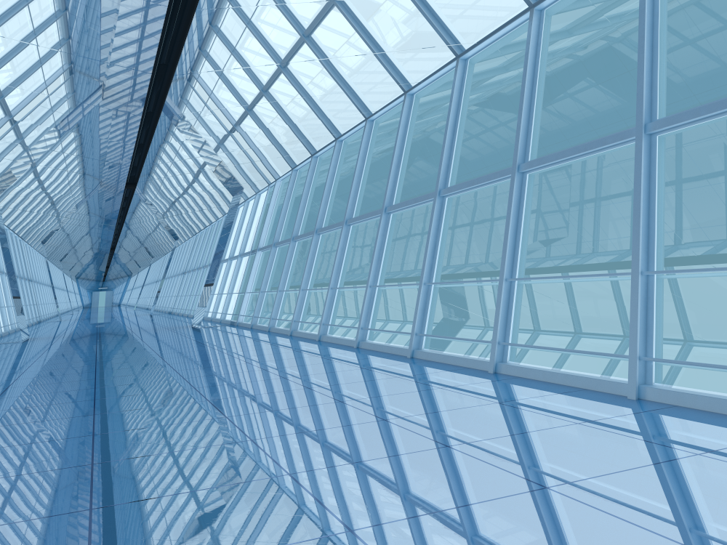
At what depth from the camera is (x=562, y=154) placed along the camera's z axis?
22.2ft

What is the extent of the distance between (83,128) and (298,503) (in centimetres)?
871

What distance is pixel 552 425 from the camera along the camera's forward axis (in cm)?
467

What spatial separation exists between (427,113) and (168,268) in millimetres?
18654

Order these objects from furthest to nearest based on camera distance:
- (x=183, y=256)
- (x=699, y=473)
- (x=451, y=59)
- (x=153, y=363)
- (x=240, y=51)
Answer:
(x=183, y=256), (x=153, y=363), (x=451, y=59), (x=240, y=51), (x=699, y=473)

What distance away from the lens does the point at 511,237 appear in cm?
743

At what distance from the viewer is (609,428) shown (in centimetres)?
450

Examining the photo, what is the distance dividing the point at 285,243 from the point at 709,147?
147 feet

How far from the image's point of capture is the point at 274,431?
16.6 feet

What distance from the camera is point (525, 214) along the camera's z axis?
42202mm

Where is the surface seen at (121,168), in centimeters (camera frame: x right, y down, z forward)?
(-513, -213, 1298)

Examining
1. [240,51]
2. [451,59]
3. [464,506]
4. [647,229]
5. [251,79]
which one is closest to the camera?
[464,506]

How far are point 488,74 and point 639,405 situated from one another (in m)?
41.7

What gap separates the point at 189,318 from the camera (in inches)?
1121

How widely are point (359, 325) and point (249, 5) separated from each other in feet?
21.1

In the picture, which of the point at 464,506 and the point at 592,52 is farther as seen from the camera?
the point at 592,52

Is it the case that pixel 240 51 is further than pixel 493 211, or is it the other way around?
pixel 493 211

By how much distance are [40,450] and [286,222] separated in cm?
3000

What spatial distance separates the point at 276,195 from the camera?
20743 millimetres

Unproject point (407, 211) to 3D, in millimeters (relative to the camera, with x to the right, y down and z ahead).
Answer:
(2467, -3365, 35192)

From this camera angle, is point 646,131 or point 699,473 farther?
point 646,131

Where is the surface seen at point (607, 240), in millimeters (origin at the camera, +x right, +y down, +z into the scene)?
(17655, -2327, 45984)

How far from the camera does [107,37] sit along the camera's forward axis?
621 cm
